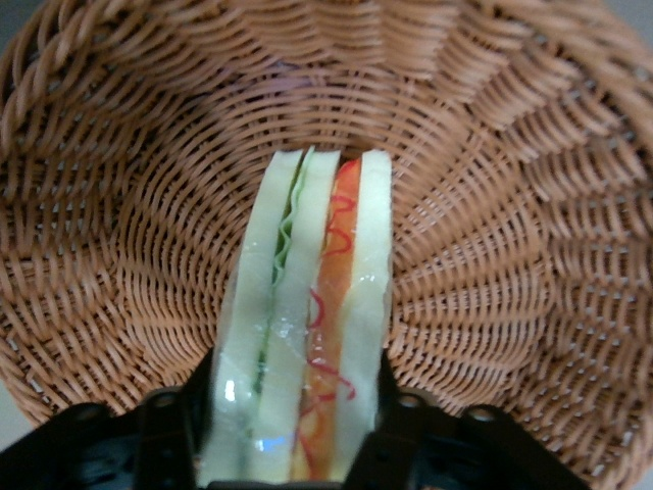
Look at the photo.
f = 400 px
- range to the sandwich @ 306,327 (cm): 12.0
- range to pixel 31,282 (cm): 17.7
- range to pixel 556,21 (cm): 10.8
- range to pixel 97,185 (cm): 17.9
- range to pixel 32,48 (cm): 12.6
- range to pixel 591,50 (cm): 10.9
